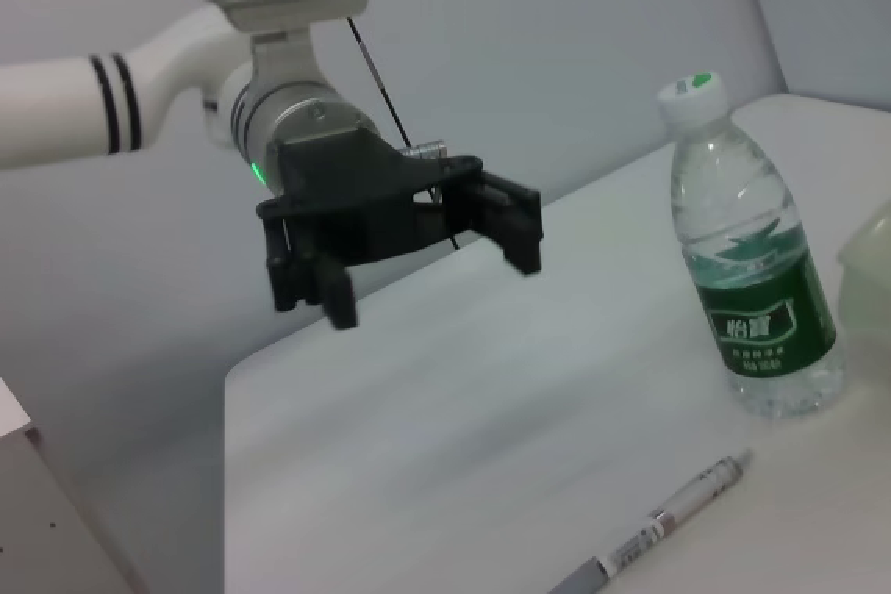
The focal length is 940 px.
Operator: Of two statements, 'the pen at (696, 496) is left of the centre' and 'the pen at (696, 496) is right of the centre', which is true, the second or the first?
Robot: The second
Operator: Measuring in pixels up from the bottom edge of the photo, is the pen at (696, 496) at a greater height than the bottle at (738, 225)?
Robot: No
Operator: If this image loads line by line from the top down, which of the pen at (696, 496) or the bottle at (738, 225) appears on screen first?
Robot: The bottle
